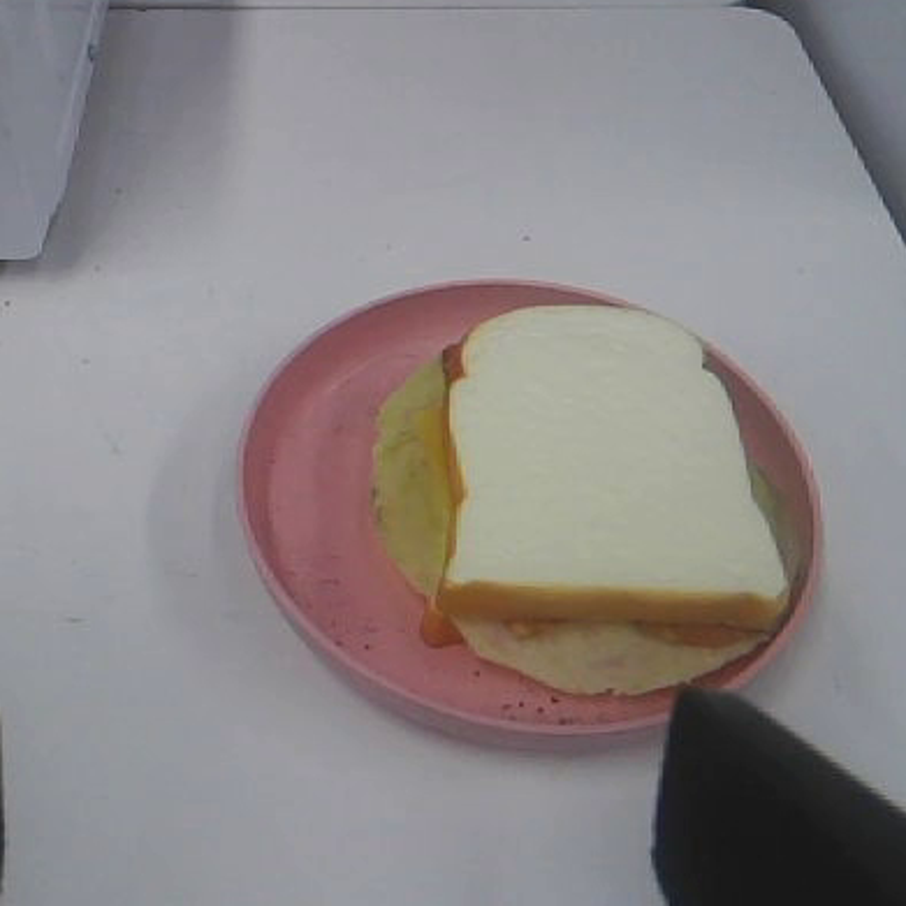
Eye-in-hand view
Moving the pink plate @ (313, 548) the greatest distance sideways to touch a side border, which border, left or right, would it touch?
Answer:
right
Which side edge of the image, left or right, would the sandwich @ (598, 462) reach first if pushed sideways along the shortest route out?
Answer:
right
